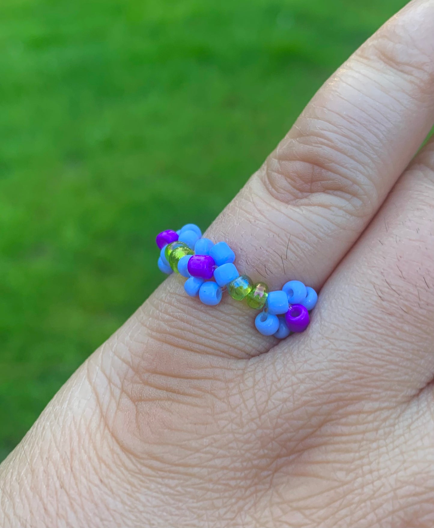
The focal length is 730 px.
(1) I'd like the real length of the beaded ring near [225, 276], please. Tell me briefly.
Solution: Physically, the beaded ring near [225, 276] is about 2.1cm in length.
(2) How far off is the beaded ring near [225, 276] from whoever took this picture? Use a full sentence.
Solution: The camera's distance to the beaded ring near [225, 276] comes out to 8.7cm.
